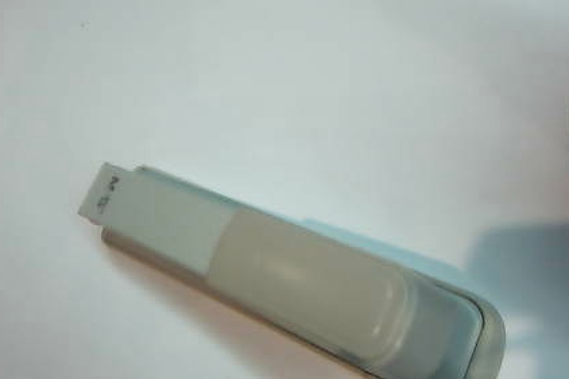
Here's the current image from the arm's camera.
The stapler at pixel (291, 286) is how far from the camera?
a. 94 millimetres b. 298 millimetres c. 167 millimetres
c
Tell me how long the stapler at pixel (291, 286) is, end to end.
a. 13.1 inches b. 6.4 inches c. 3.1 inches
b
